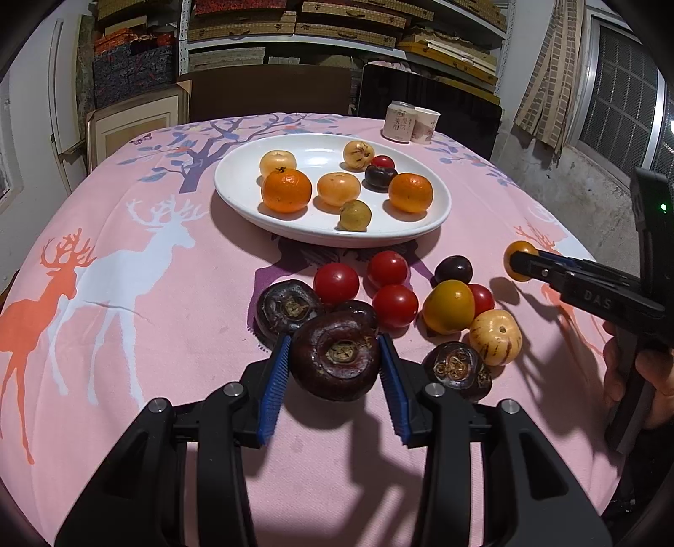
### Report the depth value at the red tomato seen at [396, 304].
I'd estimate 0.157 meters.

### How far should the jaws open to grab the red tomato seen at [396, 304]?
Best guess: 0.028 meters.

### Depth of the white plate from the viewer?
Depth: 0.341 meters.

### What's nearer the camera in this picture, the wrinkled dark fruit seen at [333, 350] or the dark purple fruit seen at [286, 304]?
It looks like the wrinkled dark fruit is nearer.

